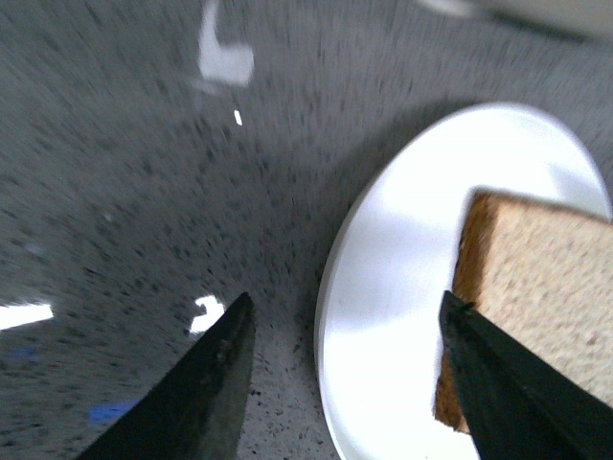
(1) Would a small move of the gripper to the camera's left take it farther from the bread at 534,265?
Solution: Yes.
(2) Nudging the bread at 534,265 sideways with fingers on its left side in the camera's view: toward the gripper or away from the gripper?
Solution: Away from the gripper.
